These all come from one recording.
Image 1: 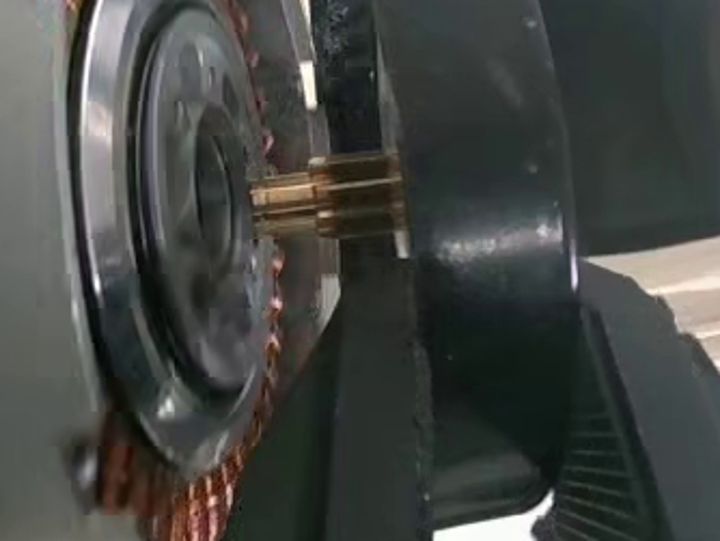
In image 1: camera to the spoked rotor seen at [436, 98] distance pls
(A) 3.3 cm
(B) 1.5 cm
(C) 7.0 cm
C
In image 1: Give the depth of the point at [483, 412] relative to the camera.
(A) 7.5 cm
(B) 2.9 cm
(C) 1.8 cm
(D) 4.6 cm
A
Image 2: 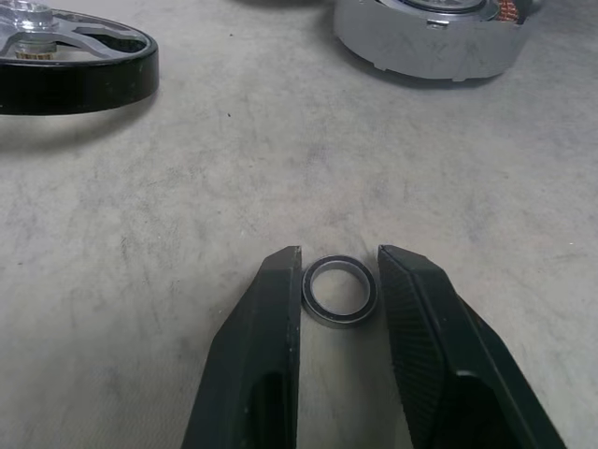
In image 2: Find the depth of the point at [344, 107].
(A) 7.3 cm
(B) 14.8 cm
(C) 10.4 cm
B
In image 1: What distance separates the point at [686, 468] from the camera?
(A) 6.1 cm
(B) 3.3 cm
A
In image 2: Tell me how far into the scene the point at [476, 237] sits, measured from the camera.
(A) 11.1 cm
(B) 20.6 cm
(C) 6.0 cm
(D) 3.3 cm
A
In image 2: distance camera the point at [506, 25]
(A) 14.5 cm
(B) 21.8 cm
A
